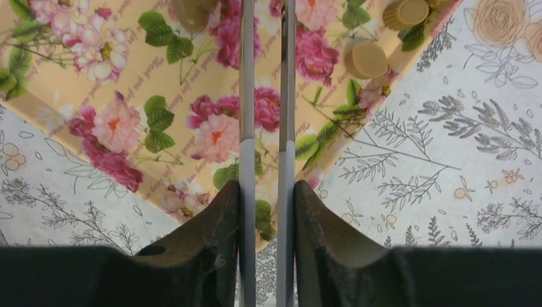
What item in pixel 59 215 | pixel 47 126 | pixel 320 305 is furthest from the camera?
pixel 59 215

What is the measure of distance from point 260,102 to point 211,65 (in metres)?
0.04

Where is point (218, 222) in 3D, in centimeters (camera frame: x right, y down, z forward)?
(-1.5, 1.9, 9.5)

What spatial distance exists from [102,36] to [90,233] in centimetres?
13.1

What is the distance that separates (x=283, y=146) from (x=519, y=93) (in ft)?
0.68

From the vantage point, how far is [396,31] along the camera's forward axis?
221mm

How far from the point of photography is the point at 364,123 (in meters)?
0.22

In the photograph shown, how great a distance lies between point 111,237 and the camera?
0.23 metres

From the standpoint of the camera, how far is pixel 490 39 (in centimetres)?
23.2

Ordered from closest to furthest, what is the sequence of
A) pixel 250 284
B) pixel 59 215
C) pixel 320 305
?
pixel 320 305 → pixel 250 284 → pixel 59 215

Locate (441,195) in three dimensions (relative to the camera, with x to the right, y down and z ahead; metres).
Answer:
(0.127, 0.031, 0.252)

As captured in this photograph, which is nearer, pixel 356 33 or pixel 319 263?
pixel 319 263

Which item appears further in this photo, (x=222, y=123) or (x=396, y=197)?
(x=396, y=197)

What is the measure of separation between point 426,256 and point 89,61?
0.737ft

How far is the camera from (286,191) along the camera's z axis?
130mm

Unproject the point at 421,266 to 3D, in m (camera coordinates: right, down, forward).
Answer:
(0.014, 0.011, 0.032)

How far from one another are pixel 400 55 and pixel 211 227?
18.3cm

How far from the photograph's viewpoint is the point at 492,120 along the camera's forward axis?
0.801 ft

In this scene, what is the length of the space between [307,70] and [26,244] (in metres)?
0.22

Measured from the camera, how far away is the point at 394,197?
248 millimetres

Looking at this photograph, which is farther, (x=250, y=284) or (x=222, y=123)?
(x=222, y=123)

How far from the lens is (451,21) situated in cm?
22.7

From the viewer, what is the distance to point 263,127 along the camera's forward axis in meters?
0.22
